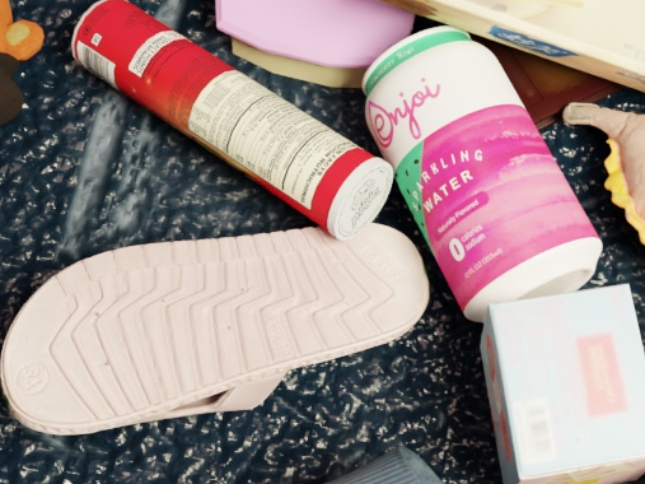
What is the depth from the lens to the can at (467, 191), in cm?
68.6
